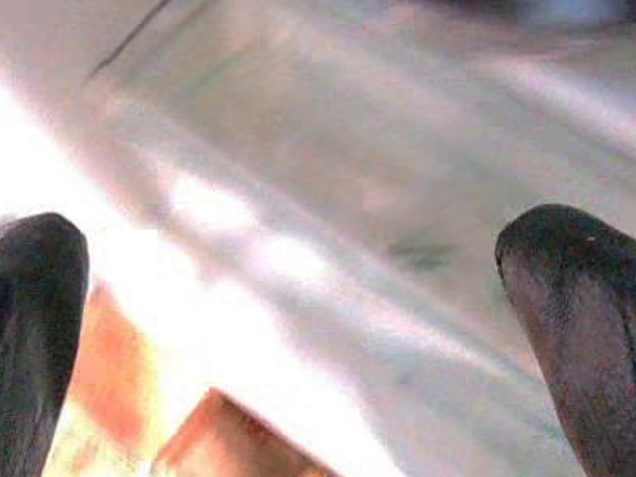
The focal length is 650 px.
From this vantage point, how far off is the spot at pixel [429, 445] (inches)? Roughly 19.9 inches.
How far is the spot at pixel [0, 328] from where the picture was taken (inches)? I'd say 2.6 inches.
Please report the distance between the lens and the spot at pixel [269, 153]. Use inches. Depth: 15.8 inches.
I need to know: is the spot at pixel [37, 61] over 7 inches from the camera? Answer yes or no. Yes.
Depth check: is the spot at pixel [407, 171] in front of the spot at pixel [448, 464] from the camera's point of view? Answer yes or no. Yes.
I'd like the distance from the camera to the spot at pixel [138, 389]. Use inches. About 22.7 inches from the camera.
